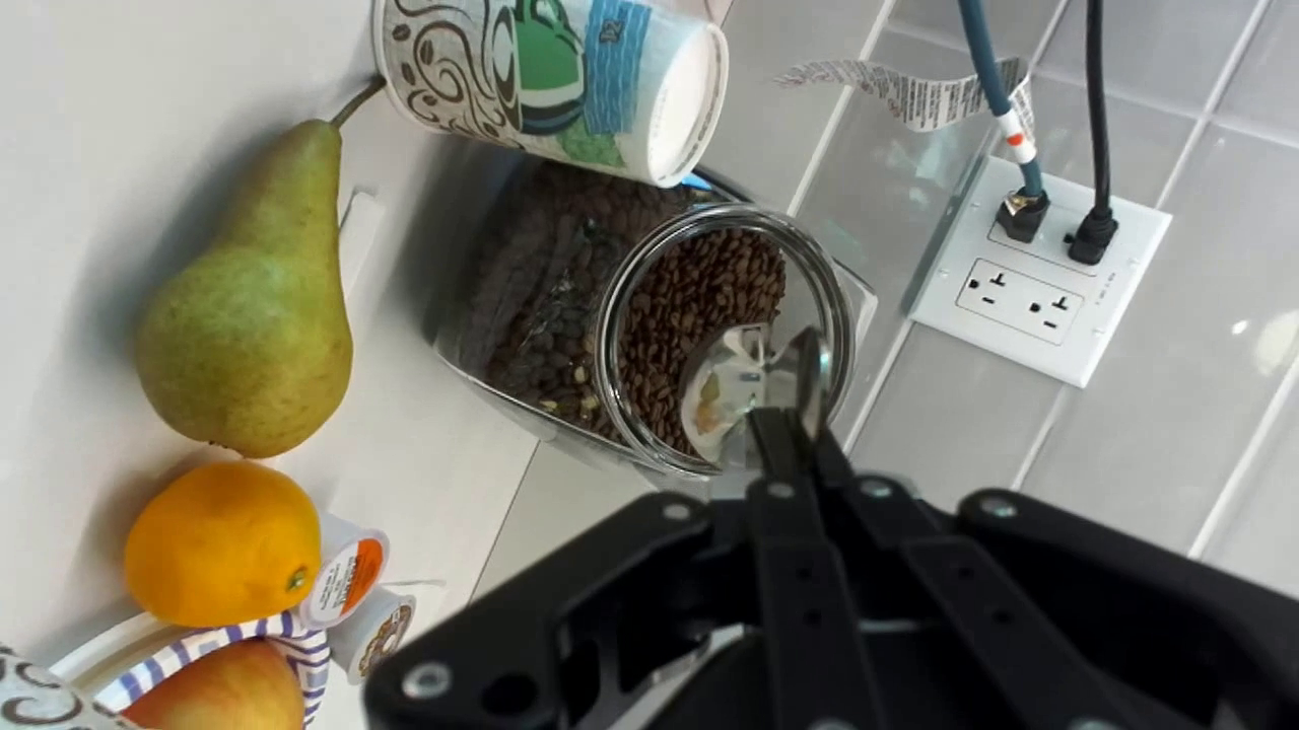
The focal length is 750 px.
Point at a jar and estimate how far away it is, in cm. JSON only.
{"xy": [584, 231], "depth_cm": 32.4}
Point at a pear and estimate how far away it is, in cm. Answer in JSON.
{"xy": [246, 333], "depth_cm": 22.6}
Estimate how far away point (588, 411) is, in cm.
33.3
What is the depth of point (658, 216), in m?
0.323
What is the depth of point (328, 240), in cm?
25.5
